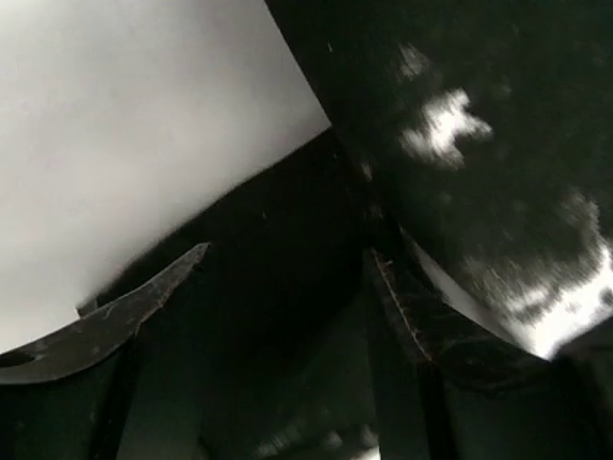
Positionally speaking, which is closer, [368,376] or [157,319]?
[157,319]

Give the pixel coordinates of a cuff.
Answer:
[539,134]

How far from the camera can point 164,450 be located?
0.340ft

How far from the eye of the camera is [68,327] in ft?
0.307

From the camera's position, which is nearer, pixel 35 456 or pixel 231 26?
pixel 35 456

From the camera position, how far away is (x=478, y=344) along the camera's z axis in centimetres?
8.4

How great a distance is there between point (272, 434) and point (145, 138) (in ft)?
0.350

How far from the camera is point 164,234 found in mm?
180

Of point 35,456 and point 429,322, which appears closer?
point 35,456

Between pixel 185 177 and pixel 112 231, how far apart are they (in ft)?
0.097

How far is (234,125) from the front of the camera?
16.5cm

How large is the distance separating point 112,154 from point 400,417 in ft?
0.380

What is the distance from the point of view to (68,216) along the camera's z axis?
0.175m

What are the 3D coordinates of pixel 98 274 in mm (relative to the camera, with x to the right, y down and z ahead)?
(-67, 14, 185)

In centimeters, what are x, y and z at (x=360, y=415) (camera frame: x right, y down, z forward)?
(1.9, 6.4, 19.9)

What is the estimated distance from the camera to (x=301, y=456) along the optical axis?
0.200 metres

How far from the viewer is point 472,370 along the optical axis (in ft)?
0.234

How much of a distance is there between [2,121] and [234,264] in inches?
3.10
